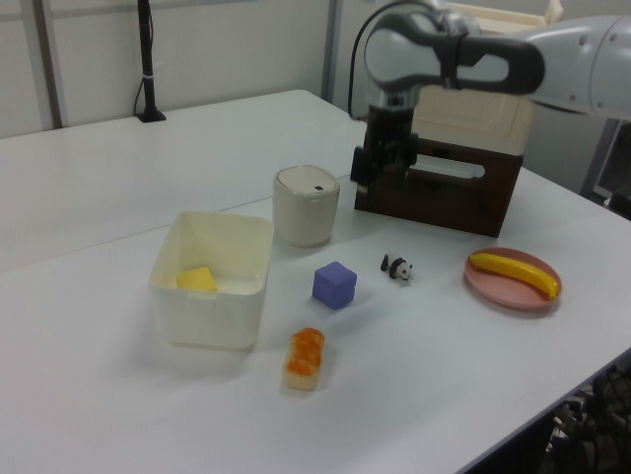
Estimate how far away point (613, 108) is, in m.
0.662
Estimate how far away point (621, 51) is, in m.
0.633
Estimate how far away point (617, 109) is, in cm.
66.0
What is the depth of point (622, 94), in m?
0.641
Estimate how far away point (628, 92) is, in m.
0.636
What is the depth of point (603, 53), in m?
0.645
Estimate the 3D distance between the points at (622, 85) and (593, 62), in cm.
4.1
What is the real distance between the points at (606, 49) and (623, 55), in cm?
2.0
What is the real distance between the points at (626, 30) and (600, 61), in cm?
4.0
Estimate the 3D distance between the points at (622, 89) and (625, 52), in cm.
3.7
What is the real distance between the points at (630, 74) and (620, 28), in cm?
5.7
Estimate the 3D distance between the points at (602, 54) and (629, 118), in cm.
7.7
